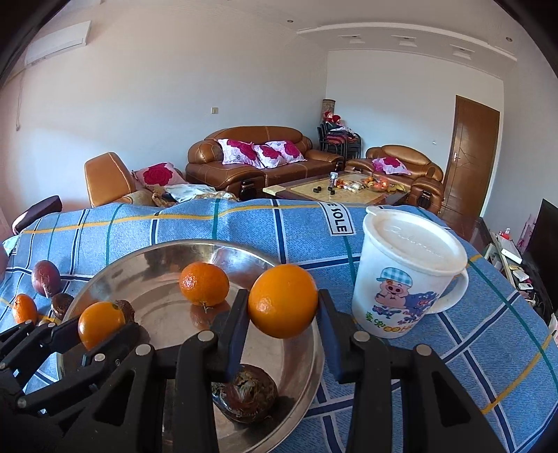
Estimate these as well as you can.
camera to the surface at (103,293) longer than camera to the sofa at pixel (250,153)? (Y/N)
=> N.
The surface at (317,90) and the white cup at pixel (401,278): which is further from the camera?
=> surface at (317,90)
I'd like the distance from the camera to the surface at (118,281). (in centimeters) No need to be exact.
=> 18
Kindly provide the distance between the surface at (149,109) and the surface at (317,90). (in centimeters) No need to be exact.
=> 312
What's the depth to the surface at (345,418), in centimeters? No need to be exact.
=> 11
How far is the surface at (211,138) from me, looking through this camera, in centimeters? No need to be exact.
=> 231
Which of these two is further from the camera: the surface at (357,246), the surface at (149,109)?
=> surface at (149,109)
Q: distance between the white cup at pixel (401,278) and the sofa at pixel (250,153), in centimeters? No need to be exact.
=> 237
